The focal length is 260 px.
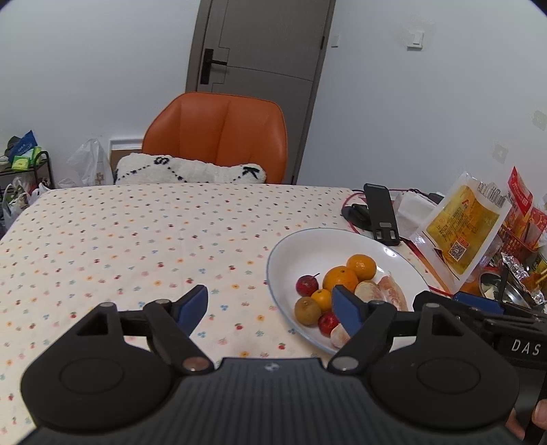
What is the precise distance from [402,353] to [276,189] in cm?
48.9

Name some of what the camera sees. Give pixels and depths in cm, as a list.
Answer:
- orange chair (218, 137): 78.7 cm
- white plate (307, 246): 32.7 cm
- dotted tablecloth (137, 240): 31.6 cm

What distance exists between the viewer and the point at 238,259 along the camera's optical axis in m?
0.324

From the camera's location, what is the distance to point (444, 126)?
0.755m

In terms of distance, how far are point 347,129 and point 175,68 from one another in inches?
43.78

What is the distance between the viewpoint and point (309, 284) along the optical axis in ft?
0.891

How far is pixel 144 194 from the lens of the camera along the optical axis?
1.396 ft

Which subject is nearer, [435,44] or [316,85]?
[435,44]

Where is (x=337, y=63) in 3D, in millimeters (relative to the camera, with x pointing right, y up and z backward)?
(419, 1051, -1339)

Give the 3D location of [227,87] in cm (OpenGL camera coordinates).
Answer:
(-28.3, 90.3, -143.3)

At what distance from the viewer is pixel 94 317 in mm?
75

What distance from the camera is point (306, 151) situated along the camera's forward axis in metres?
1.797

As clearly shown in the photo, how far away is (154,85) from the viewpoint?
4.203 feet

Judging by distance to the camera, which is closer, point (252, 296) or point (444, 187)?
point (252, 296)

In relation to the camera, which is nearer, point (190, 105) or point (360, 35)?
point (190, 105)

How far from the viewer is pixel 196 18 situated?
1.108 m

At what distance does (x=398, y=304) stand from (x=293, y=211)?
0.844ft

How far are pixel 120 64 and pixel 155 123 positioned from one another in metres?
0.956
